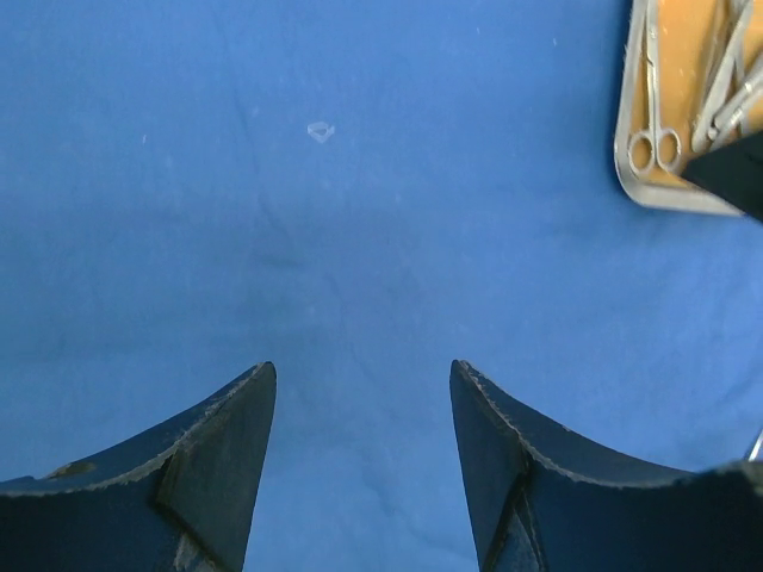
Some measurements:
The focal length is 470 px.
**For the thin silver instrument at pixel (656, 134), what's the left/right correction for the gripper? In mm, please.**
192mm to the right

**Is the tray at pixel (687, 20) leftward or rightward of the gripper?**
right

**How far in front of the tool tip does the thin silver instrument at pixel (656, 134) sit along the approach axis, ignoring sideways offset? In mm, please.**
206mm

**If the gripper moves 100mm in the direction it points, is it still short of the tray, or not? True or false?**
true

